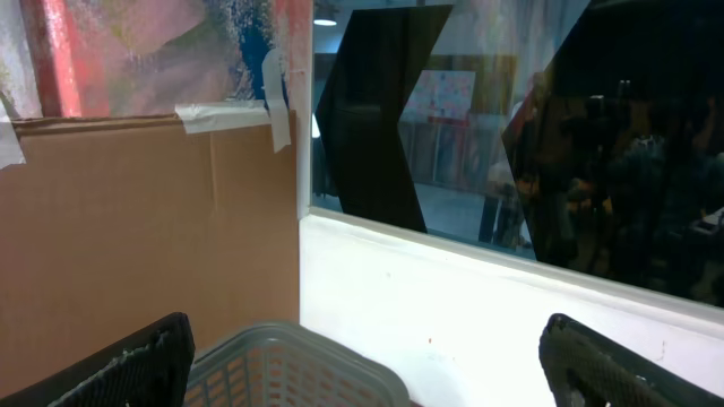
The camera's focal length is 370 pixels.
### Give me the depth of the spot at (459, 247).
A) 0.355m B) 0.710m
B

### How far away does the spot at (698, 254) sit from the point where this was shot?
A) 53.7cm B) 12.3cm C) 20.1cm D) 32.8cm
A

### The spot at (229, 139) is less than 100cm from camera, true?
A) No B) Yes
B

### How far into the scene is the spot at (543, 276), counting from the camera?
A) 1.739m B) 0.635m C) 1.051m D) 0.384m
B

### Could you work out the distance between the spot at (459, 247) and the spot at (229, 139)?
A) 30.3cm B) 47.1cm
B

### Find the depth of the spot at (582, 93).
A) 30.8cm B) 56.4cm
B

